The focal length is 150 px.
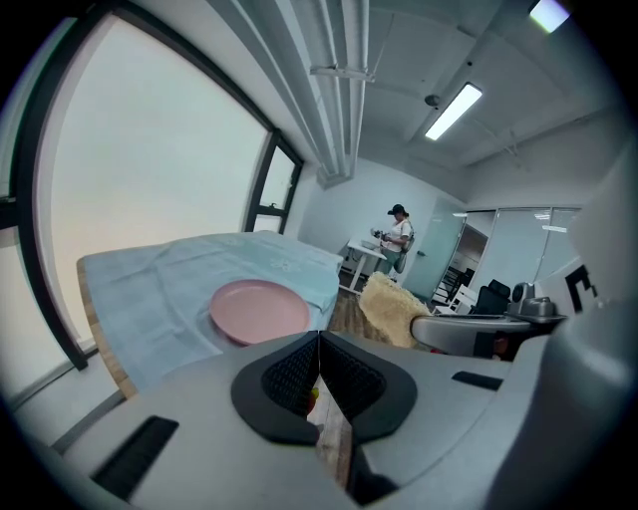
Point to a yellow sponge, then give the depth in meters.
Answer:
(391, 310), 0.150 meters

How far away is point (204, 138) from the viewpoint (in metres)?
0.696

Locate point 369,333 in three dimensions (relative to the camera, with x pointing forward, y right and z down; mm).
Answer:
(1490, 553, 837)

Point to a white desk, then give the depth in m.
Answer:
(363, 248), 2.073 m

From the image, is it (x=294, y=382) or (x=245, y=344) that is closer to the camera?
(x=294, y=382)

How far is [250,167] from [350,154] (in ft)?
4.199

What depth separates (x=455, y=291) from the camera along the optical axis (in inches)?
106.04

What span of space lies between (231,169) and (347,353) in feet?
4.688

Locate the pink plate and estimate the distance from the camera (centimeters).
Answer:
(261, 310), 36.4 centimeters

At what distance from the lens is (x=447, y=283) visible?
9.525ft

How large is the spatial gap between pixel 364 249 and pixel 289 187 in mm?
1370

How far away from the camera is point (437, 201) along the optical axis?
233.2 cm

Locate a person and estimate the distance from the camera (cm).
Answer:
[400, 233], 187.0 cm

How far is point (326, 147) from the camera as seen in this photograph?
5.624ft

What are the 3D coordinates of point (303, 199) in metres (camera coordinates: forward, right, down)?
(2.103, -0.216, -0.826)

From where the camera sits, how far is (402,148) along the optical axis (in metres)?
2.251

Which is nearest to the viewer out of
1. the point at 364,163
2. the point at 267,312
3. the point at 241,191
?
the point at 267,312

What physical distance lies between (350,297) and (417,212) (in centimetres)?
198.6

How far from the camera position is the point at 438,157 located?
83.37 inches

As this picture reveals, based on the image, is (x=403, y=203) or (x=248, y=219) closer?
(x=248, y=219)

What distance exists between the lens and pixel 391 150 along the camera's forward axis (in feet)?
7.566

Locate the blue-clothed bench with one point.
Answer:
(150, 289)
